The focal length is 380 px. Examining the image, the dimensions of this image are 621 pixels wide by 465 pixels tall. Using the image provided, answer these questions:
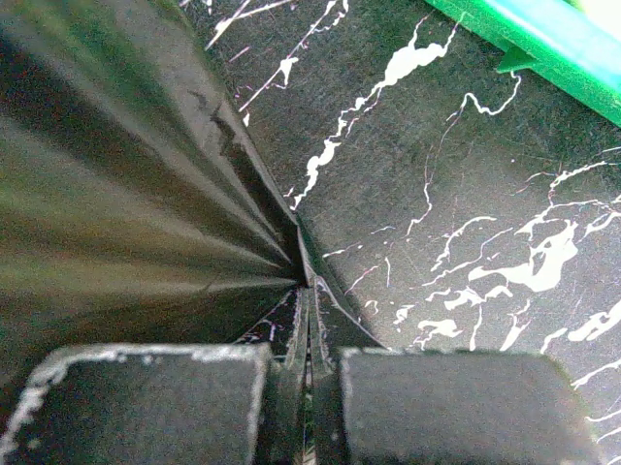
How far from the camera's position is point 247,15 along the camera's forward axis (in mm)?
157

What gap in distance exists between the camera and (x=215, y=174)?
0.18 meters

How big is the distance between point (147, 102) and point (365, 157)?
10.3 cm

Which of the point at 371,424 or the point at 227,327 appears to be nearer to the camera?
the point at 371,424

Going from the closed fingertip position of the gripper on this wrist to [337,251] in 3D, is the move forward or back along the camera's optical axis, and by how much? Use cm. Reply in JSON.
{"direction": "forward", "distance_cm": 4.3}

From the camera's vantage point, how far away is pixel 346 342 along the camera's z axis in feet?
0.27

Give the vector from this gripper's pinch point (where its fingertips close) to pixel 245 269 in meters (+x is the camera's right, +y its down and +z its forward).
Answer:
(-0.034, -0.002, 0.048)

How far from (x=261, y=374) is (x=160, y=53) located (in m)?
0.17

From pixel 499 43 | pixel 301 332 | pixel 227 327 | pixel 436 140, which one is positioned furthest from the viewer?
pixel 227 327

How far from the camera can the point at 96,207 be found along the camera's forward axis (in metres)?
0.18

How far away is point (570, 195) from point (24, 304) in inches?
10.47

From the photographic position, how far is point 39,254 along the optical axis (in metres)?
0.17

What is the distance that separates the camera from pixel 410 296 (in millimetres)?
202

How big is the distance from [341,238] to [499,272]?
8.7 centimetres

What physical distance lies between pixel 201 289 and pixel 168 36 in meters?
0.12

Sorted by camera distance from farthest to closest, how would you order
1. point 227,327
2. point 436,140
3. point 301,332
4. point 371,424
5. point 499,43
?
point 227,327
point 436,140
point 499,43
point 301,332
point 371,424

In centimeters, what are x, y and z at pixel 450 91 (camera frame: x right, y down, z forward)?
(6.1, -6.5, 17.0)

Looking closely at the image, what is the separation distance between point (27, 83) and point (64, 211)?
56 millimetres

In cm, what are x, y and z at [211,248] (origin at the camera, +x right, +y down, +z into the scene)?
(-5.2, 0.6, 19.2)

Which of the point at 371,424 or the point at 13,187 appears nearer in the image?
the point at 371,424

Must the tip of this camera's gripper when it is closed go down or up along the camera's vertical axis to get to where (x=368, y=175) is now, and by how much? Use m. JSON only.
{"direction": "up", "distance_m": 0.048}

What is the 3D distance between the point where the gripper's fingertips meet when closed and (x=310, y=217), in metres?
0.05

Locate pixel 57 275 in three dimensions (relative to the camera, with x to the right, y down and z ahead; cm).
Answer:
(-12.0, 1.8, 17.6)

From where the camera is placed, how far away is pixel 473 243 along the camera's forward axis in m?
0.19

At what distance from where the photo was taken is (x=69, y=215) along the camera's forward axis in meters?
0.17

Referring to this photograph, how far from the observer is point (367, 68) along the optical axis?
6.52 inches

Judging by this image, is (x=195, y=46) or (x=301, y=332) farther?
(x=195, y=46)
